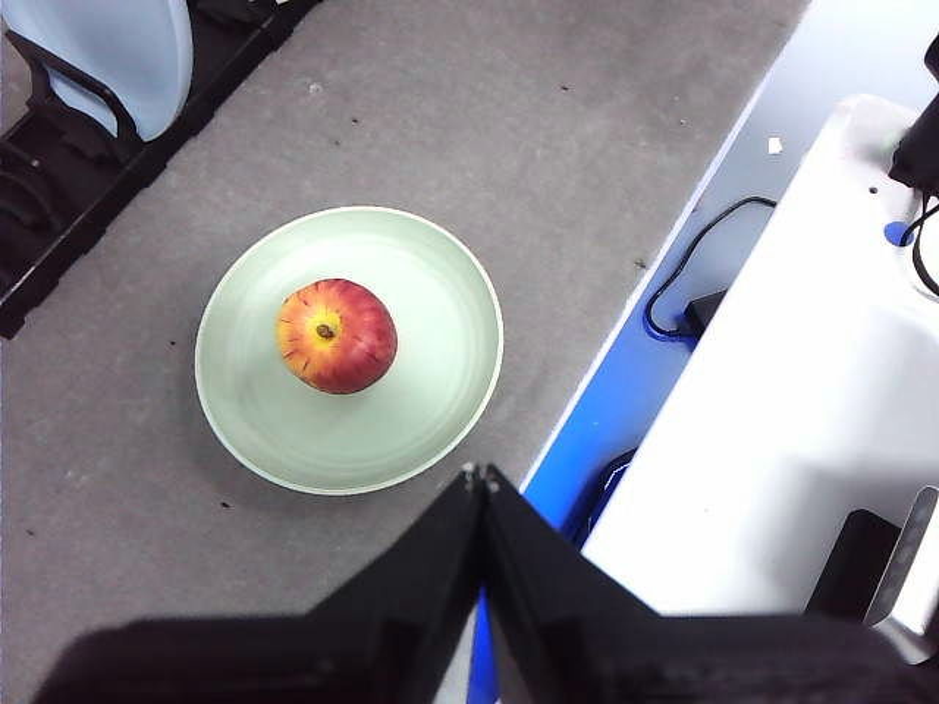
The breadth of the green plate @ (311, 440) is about 7.9 inches.
